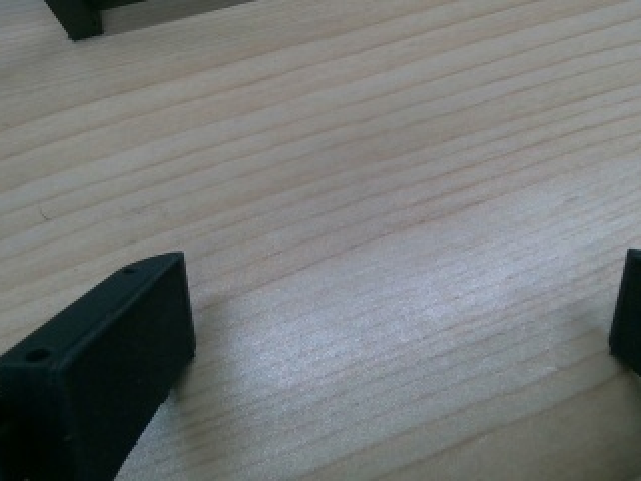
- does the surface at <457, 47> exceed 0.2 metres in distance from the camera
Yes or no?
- no
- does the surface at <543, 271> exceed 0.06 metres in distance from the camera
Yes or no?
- yes
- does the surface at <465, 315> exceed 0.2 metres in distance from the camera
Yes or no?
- no
